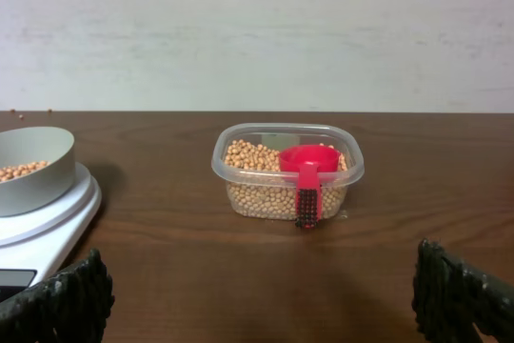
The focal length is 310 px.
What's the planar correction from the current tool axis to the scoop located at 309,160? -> 6.0 cm to the right, 6.3 cm down
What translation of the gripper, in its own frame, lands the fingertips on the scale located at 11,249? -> 22.7 cm to the left, 11.4 cm down, 15.5 cm forward
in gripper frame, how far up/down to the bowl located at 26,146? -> 5.1 cm down
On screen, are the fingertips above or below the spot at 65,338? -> above
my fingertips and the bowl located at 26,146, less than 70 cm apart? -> yes
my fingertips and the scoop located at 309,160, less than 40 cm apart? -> yes
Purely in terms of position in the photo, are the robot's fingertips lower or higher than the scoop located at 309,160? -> lower
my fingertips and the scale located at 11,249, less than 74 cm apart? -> yes
